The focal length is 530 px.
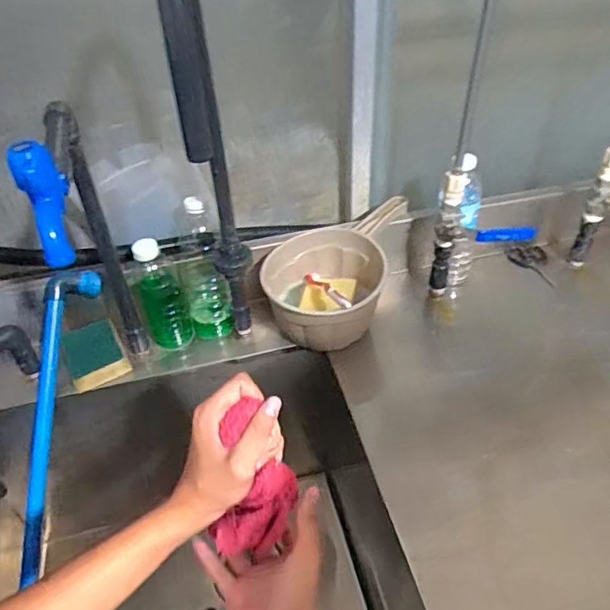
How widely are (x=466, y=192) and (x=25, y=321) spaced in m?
0.646

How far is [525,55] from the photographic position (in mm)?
905

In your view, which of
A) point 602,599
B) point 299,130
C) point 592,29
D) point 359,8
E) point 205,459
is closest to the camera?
point 205,459

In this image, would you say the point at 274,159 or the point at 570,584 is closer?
the point at 570,584

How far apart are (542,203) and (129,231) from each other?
64.1 centimetres

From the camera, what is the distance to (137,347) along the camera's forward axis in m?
0.750

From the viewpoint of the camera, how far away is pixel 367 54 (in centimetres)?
74.1

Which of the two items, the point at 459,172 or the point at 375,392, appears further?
the point at 375,392

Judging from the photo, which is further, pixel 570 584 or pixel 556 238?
pixel 556 238

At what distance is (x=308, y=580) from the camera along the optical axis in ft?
1.312

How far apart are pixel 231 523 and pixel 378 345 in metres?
0.405

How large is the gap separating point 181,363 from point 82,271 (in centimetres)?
18.4

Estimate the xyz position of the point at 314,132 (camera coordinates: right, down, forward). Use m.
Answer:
(0.014, -0.263, 0.813)

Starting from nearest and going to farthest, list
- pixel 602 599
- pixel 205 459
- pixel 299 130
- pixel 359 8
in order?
pixel 205 459 < pixel 602 599 < pixel 359 8 < pixel 299 130

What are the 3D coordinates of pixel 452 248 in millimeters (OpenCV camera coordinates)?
(215, -82, 774)

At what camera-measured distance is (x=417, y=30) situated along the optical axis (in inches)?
32.97

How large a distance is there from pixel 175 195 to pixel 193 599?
2.045 ft

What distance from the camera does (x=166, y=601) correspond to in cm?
83.8

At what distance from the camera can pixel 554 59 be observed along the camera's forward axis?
91.8cm

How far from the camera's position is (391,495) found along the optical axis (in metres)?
0.619

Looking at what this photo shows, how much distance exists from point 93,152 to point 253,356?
1.254 ft

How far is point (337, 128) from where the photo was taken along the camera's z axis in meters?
0.823

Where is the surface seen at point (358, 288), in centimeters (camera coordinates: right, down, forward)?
(8.2, -2.5, 80.9)
